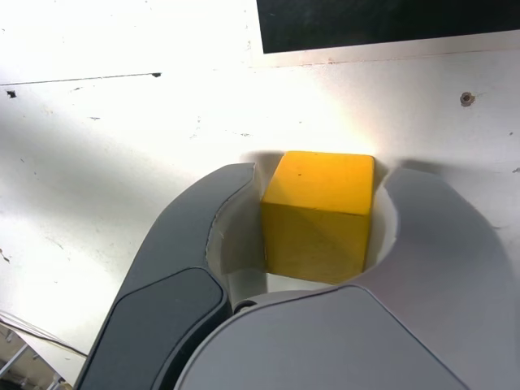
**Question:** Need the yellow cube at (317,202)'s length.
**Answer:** 5.4 cm.

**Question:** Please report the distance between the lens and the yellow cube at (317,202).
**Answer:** 11.2 cm.

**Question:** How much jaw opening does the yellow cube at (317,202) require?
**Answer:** 3.8 cm.

